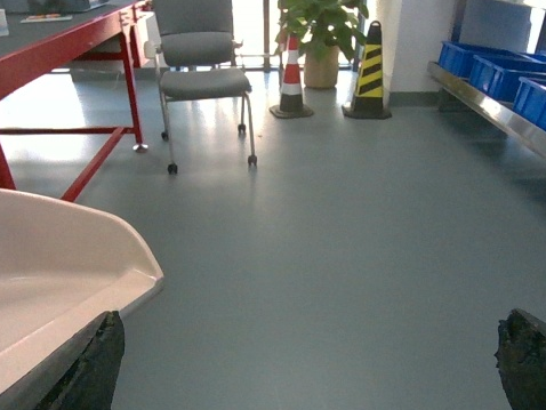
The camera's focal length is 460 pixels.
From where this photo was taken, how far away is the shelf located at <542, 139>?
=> Close to 2.068 m.
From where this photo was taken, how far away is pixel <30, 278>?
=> Close to 0.242 m.
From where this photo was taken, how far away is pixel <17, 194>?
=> Close to 0.252 m.
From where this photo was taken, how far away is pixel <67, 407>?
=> Close to 0.074 m.
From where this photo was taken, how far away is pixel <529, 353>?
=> Close to 0.086 m.
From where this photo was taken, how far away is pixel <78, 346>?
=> Close to 0.082 m.
